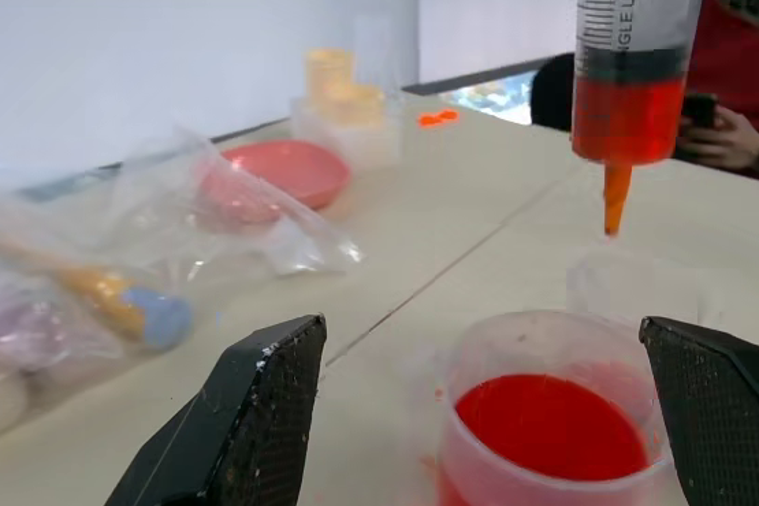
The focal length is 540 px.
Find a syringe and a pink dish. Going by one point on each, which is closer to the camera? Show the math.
Syringe: pixel (636, 6), depth ≈ 17.4 cm
Pink dish: pixel (320, 177), depth ≈ 54.6 cm
Compare the depths: 17.4 < 54.6
Closer: syringe
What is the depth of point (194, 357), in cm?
35.8
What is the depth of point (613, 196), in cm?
22.5
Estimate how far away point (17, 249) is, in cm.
36.6
